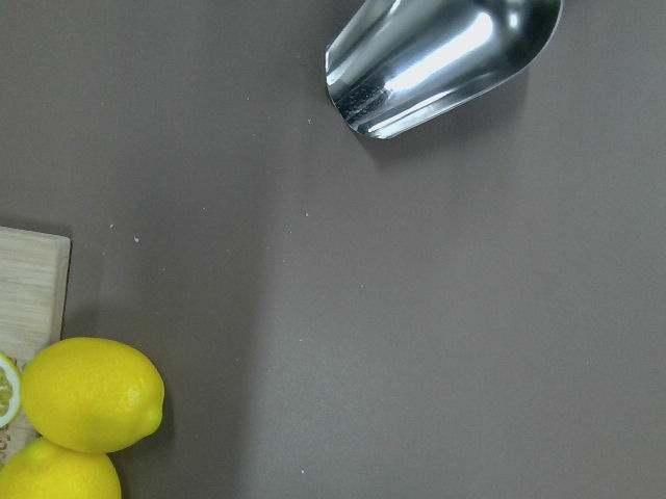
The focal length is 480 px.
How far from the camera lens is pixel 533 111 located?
32.6cm

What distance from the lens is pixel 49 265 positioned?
32.2 cm

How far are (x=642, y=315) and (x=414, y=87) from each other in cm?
22.2

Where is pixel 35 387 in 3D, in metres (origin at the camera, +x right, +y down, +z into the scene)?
(-0.177, 0.083, 0.285)

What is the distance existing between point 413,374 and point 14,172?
31.2cm

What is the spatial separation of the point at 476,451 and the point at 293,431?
5.09 inches

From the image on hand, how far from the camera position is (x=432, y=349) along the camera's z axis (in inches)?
13.21

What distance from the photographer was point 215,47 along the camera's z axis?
1.070ft

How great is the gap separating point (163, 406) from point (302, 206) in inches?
6.80

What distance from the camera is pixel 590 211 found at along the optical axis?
329 millimetres

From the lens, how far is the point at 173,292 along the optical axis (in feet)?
1.103

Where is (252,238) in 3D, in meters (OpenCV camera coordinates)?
(-0.057, -0.007, 0.333)

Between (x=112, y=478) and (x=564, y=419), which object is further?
(x=564, y=419)

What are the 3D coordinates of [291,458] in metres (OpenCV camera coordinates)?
(-0.030, 0.150, 0.341)

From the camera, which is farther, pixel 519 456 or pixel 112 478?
pixel 519 456

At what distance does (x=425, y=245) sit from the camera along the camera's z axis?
1.088ft

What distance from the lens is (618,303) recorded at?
332 millimetres

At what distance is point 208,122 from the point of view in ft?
1.079

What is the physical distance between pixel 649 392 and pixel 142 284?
14.29 inches

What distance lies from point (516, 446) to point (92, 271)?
12.69 inches
